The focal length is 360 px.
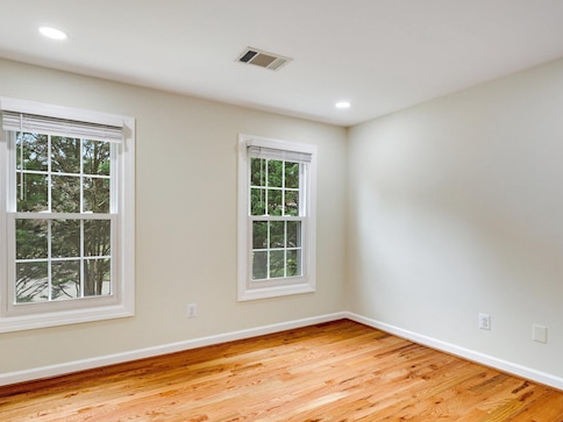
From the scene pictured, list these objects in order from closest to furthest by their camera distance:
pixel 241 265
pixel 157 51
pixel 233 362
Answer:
pixel 157 51 → pixel 233 362 → pixel 241 265

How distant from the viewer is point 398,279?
3.82m

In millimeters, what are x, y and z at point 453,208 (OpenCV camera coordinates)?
(1585, -17, 3300)

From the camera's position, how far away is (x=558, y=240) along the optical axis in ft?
8.43

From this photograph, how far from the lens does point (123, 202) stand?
3.14 metres

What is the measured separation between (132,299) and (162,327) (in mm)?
391

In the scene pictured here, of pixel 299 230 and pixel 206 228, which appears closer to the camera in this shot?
pixel 206 228

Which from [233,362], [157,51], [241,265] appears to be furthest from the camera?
[241,265]

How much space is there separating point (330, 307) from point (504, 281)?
2012 mm

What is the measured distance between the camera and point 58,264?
2.93 meters

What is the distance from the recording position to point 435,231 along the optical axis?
345 centimetres

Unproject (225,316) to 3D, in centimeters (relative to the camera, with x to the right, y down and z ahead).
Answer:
(-56, 107, 364)

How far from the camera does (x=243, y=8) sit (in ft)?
6.88

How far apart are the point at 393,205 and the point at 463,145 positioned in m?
0.94

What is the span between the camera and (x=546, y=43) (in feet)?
7.87

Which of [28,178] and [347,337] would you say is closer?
[28,178]

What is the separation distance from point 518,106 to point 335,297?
9.00 ft

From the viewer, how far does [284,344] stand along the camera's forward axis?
140 inches

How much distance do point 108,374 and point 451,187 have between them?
11.0 feet

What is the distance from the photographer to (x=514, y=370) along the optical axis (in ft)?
9.14

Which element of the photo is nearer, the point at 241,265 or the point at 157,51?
the point at 157,51

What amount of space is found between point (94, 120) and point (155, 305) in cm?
165

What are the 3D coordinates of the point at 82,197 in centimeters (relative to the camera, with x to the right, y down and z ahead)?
(-164, -11, 304)
